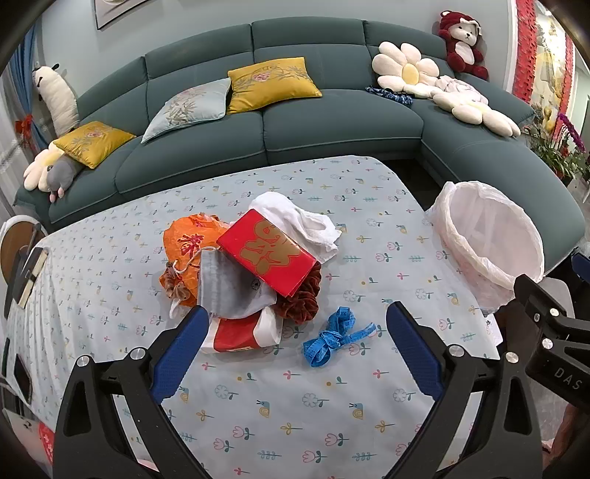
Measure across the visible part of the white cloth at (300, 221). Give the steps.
Physical size ≈ 13.1 cm
Edges: (264, 193), (338, 250)
Size in the image = √((338 - 264)² + (250 - 193)²) = 93 px
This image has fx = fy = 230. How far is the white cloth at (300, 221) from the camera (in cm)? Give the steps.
Distance from the camera = focal length · physical size / size in the image = 230 · 13.1 / 93 = 32.4 cm
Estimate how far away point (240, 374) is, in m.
0.219
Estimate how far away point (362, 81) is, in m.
1.072
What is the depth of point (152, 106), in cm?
102.3
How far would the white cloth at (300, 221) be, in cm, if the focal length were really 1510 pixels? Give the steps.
Distance from the camera = focal length · physical size / size in the image = 1510 · 13.1 / 93 = 212.7 cm
